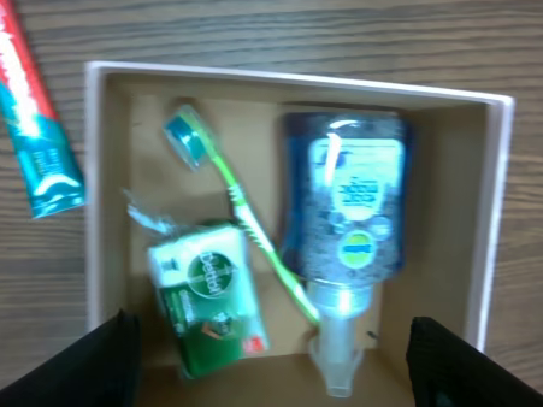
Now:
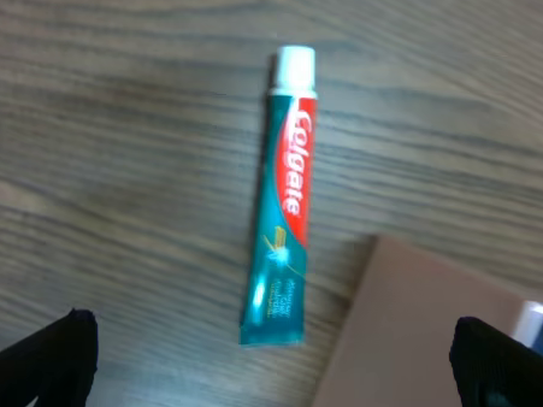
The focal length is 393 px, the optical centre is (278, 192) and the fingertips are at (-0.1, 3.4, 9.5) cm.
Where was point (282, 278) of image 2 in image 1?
[43, 150]
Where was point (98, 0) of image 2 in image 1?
out of view
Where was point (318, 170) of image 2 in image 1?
[48, 54]
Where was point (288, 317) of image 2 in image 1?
[67, 183]
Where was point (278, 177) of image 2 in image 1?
out of view
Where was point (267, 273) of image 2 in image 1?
[26, 150]
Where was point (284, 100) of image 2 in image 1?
out of view
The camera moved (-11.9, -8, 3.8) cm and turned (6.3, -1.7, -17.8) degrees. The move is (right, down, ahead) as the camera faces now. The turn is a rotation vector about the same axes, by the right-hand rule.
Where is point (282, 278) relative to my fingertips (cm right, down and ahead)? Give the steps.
Match in image 1: (43, 150)
Lens distortion: small
With the camera's turn undone = (43, 150) rotated by (-6.3, 1.7, 17.8) degrees = (78, 127)
Shift in x = 78 − 282 = -204 px
Pixels from centre = 78 − 278 = -200 px
Depth = (focal length × move right − pixels from centre × move ahead) ÷ shift = (393 × (-11.9) − (-200) × 3.8) ÷ (-204) = (-4676.7 − (-760)) ÷ (-204) = -3916.7 ÷ (-204) = 19.2 cm
Right of the camera = (x − centre x) × depth ÷ focal length = (282 − 278) × 19.2 ÷ 393 = 0.2 cm
Down from the camera = (y − centre y) × depth ÷ focal length = (278 − 192) × 19.2 ÷ 393 = 4.2 cm
From the fingertips = (right, down, depth) − fingertips = (0.2, 4.2, 19.2) − (-0.1, 3.4, 9.5) = (0.3, 0.8, 9.7) cm
If I closed now, would that point be between the fingertips? no
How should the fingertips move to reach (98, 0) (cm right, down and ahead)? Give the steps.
Match in image 1: out of view, so can't triangulate
Depth by eye ≈ 17.5 cm
Right of the camera ≈ -8.1 cm
Down from the camera ≈ -8.7 cm
From the fingertips = (right, down, depth) − fingertips = (-8.1, -8.7, 17.5) − (-0.1, 3.4, 9.5) = (-8.0, -12.1, 8.0) cm
If I closed now, would that point be between the fingertips? no
